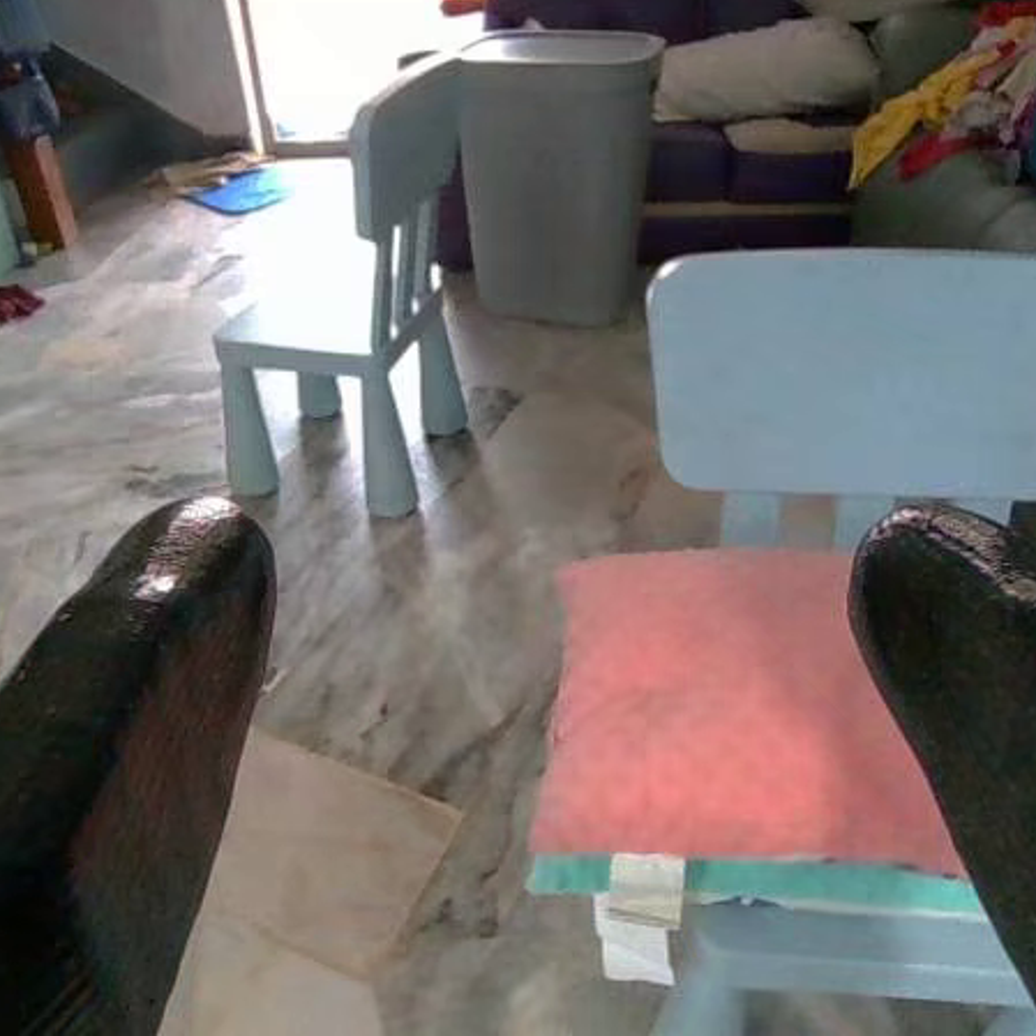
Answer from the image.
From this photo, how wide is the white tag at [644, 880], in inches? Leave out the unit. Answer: 1.8
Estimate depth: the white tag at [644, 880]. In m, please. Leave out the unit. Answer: 0.593
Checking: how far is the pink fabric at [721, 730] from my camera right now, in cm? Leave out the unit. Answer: 61.1
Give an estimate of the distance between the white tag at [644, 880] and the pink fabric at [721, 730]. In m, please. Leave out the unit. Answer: 0.106
